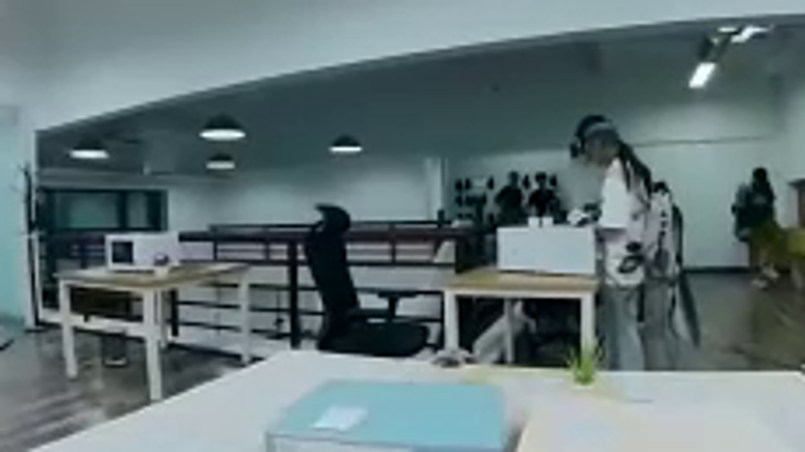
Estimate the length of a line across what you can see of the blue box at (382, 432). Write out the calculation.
Actual span ≈ 32.4 cm
Opposite edges: (267, 432), (509, 432)
Span in pixels = 509 − 267 = 242 px
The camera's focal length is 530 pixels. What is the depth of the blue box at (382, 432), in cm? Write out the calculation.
Distance from the camera = focal length × actual span ÷ span in pixels = 530 × 32.4 ÷ 242 = 71.0 cm
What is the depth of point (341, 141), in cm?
547.4
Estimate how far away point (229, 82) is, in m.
3.897
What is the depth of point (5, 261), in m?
4.944
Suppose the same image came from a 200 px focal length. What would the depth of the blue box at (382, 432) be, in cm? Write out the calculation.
Distance from the camera = focal length × actual span ÷ span in pixels = 200 × 32.4 ÷ 242 = 26.8 cm
